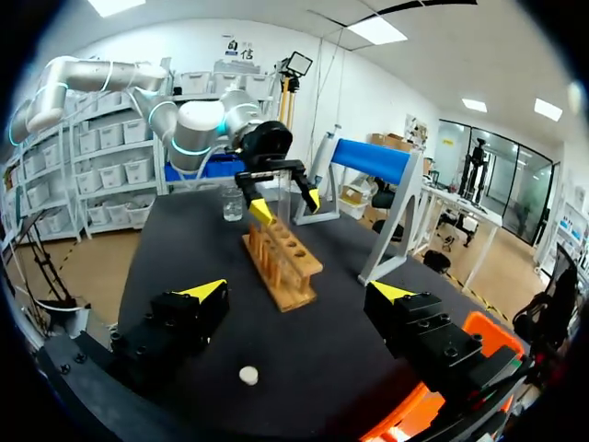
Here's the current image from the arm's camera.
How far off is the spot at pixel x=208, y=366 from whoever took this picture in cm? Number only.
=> 18
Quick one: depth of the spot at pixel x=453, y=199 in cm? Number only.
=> 132
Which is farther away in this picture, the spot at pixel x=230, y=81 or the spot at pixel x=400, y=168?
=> spot at pixel x=230, y=81
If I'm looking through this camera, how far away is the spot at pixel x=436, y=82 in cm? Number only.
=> 235
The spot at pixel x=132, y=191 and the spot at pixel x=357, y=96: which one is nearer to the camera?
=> spot at pixel x=132, y=191
